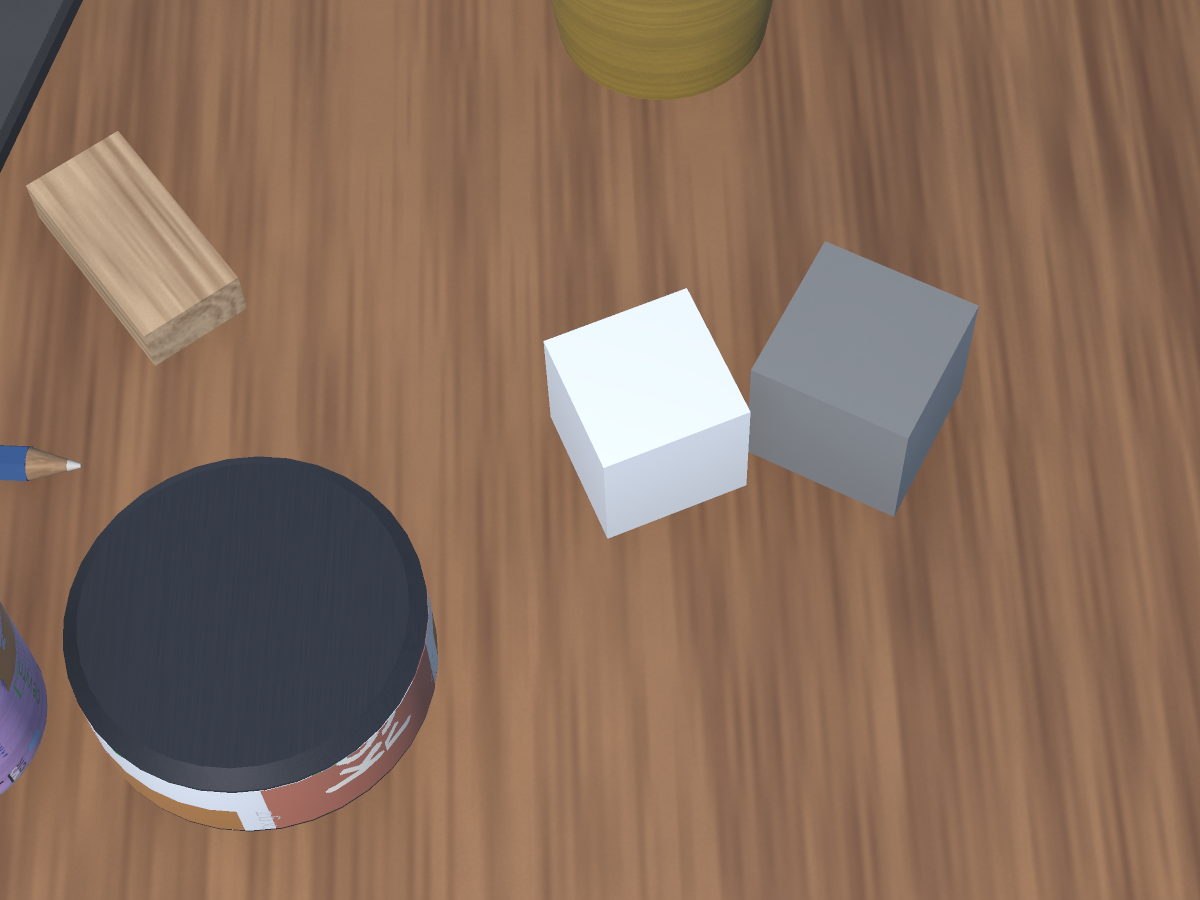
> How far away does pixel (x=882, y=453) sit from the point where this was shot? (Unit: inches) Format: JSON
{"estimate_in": 22.6}
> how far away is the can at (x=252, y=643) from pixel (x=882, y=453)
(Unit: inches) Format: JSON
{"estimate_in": 6.1}
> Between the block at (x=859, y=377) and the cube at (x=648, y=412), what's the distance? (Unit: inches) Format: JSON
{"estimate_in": 2.0}
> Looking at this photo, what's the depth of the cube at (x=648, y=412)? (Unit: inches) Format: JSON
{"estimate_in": 22.4}
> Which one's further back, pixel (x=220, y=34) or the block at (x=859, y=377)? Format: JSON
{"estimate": "pixel (x=220, y=34)"}
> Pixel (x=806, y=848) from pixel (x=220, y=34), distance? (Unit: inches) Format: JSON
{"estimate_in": 11.3}
